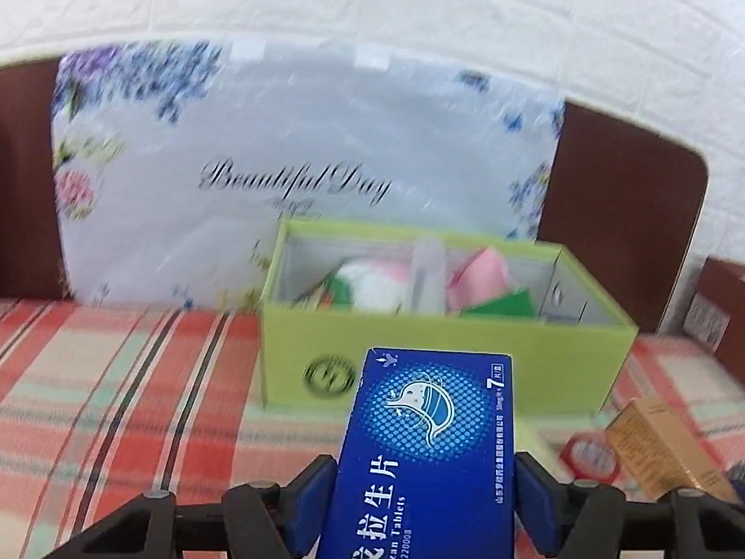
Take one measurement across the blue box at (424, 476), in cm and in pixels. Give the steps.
Actual size ≈ 4.9 cm
Edge pixels: (337, 476), (511, 476)
Apparent size = 511 - 337 = 174 px
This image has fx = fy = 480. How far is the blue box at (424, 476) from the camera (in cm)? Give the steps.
Distance = focal length × actual size / apparent size = 480 × 4.9 / 174 = 13.5 cm
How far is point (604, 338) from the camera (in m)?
0.346
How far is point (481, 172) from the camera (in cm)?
43.0
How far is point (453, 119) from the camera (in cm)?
39.9
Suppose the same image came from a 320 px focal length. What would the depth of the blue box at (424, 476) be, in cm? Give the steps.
Distance = focal length × actual size / apparent size = 320 × 4.9 / 174 = 9.0 cm
